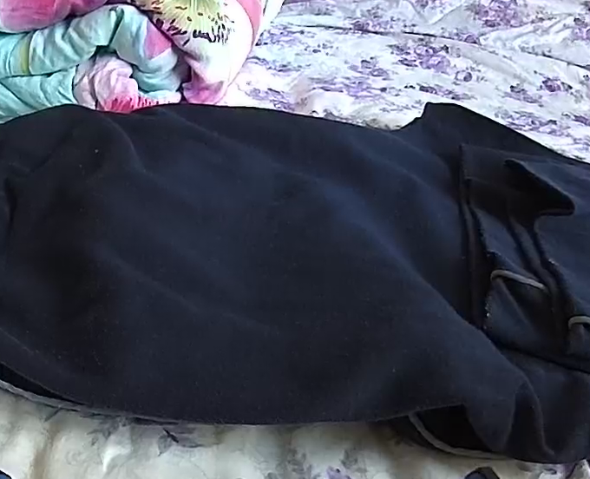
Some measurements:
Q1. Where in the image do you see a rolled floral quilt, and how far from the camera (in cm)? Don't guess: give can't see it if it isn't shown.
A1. (68,26), 32.3 cm

